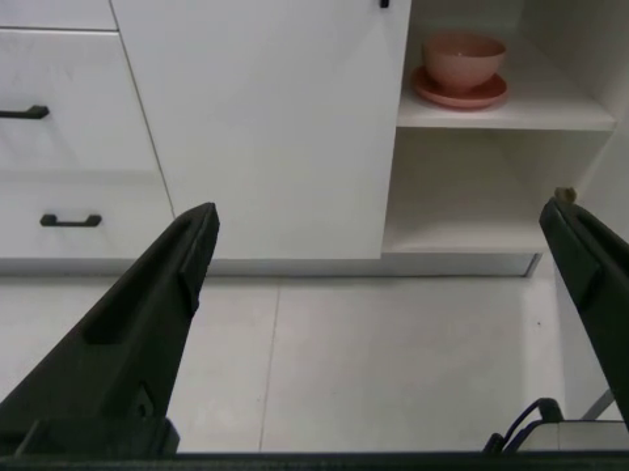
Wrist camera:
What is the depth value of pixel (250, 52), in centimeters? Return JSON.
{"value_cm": 61.3}
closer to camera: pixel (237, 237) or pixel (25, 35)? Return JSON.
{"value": "pixel (25, 35)"}
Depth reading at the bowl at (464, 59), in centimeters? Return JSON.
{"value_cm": 68.2}
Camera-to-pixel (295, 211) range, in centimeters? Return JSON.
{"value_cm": 79.0}
